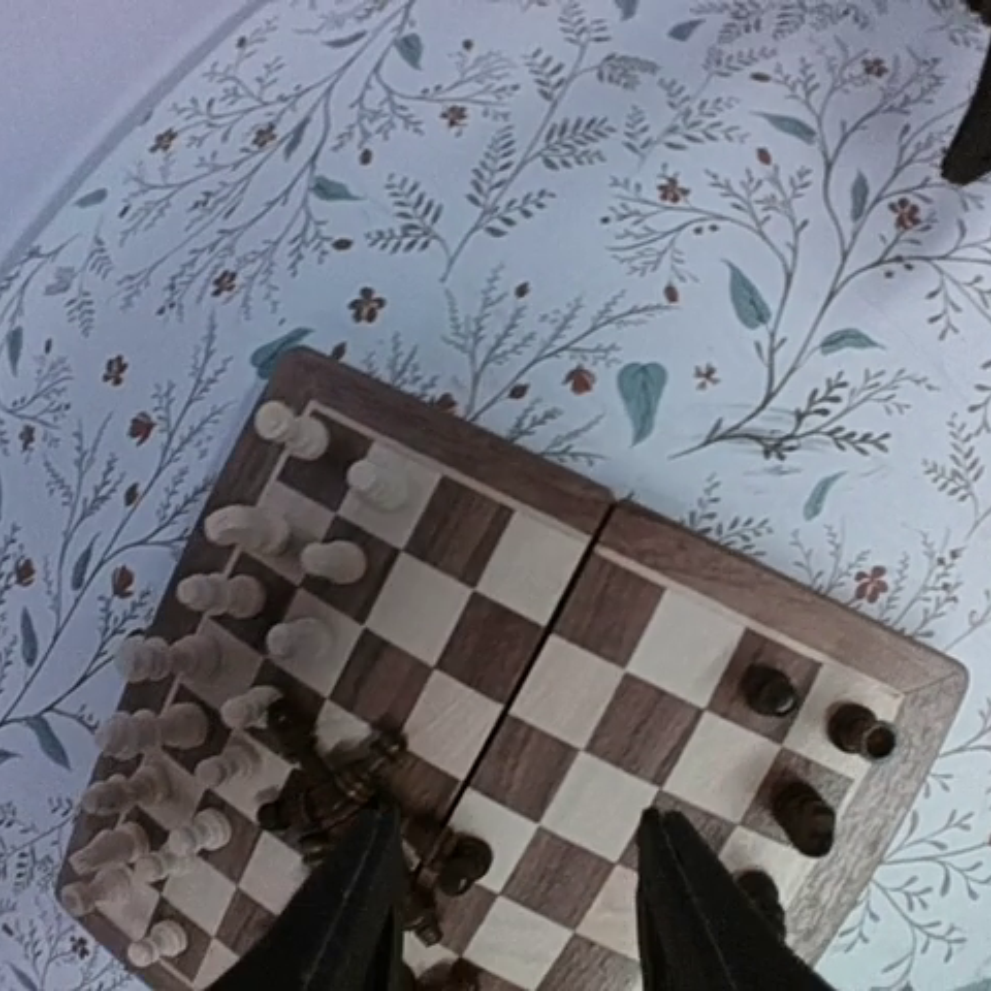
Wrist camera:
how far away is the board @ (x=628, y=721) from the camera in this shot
22.2 centimetres.

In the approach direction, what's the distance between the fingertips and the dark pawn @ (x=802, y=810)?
6.2 centimetres.

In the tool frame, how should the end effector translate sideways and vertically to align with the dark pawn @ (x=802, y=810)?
Right 8.4 centimetres, then down 8.0 centimetres.

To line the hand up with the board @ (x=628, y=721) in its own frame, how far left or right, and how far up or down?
Right 3.6 centimetres, then down 7.9 centimetres.

